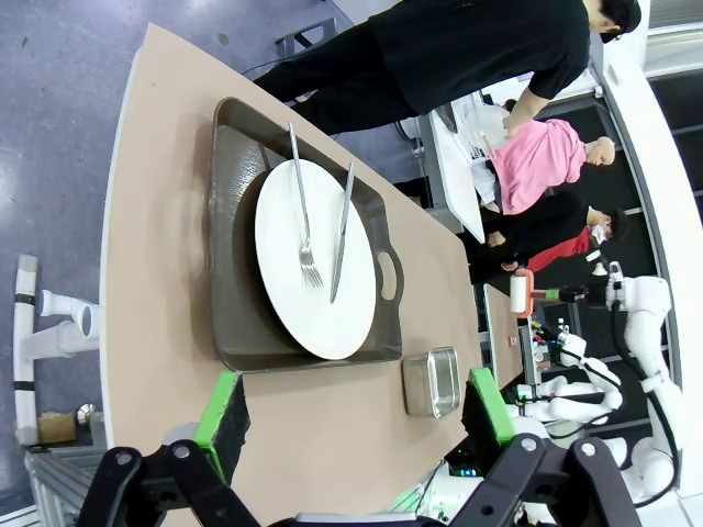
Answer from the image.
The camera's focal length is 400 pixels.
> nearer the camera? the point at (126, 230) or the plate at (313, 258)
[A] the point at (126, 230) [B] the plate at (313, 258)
[A] the point at (126, 230)
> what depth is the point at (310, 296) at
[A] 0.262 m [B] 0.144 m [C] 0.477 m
[C] 0.477 m
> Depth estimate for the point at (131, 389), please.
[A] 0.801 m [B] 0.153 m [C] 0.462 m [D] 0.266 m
[D] 0.266 m
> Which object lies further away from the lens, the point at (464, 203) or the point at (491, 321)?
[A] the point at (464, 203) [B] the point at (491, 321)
[B] the point at (491, 321)
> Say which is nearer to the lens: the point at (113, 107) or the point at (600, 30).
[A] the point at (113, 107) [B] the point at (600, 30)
[B] the point at (600, 30)
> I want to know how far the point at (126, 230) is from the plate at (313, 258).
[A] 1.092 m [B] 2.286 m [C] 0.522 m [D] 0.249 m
[D] 0.249 m
